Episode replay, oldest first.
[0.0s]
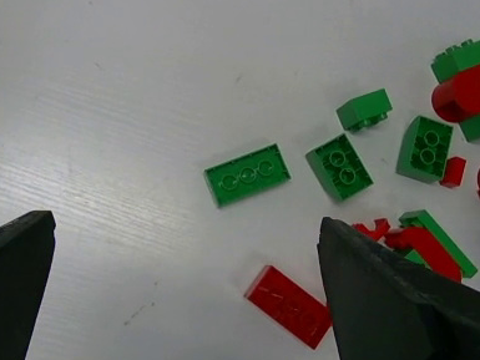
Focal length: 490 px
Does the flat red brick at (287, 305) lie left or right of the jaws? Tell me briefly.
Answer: Confirmed: right.
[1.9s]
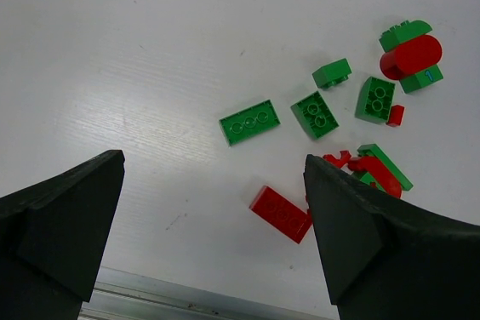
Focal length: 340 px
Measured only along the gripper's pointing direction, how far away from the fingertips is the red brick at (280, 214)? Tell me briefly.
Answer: Something like 7.2 cm.
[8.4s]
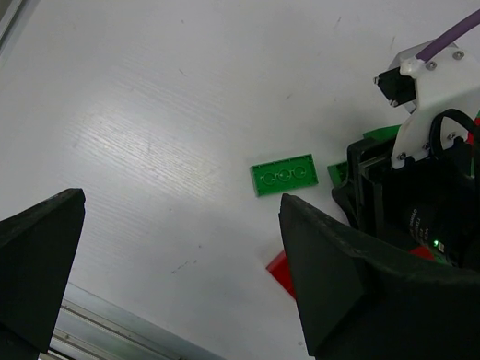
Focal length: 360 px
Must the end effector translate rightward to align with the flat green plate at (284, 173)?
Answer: yes
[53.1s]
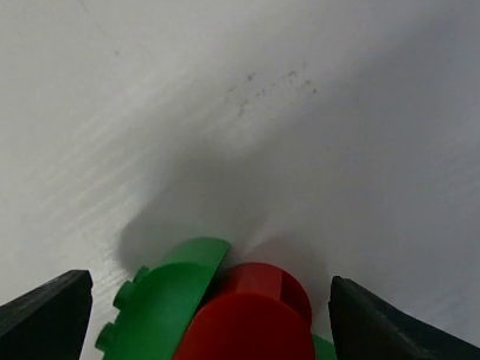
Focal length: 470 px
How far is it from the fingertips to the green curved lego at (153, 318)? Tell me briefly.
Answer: Something like 2.1 cm.
